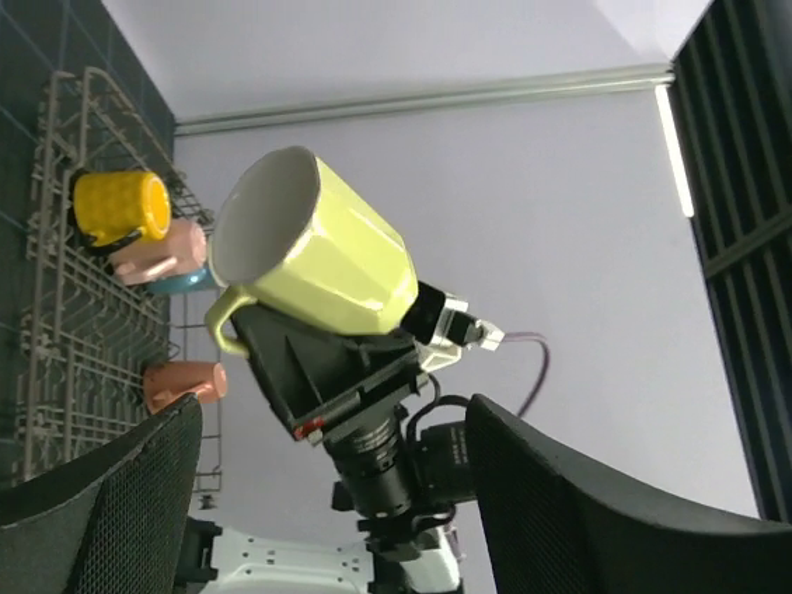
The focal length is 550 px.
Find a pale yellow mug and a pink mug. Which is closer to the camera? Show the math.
Pale yellow mug: pixel (302, 248), depth ≈ 25.8 cm
Pink mug: pixel (170, 378), depth ≈ 78.6 cm
Depths: 25.8 < 78.6
Answer: pale yellow mug
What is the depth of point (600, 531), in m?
0.073
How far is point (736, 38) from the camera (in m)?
2.337
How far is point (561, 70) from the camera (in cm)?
100.5
